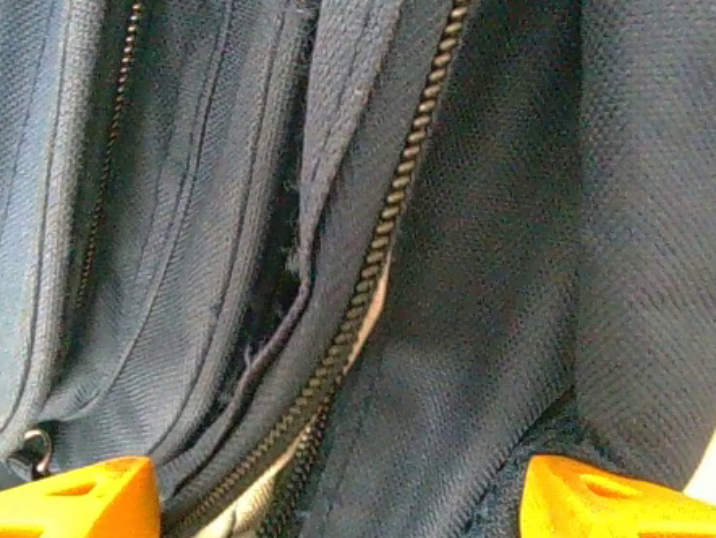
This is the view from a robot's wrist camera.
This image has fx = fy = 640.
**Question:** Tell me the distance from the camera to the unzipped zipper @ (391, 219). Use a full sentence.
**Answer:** The unzipped zipper @ (391, 219) lies at roughly 8.5 cm from the camera.

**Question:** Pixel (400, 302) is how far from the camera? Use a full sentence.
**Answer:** The camera sees pixel (400, 302) at a depth of 10.1 cm.

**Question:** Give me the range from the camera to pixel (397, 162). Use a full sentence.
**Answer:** The distance from the camera to pixel (397, 162) is 8.1 cm.

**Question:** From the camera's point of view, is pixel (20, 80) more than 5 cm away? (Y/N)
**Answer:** Y.

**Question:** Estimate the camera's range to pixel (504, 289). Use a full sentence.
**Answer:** The depth of pixel (504, 289) is 9.9 cm.

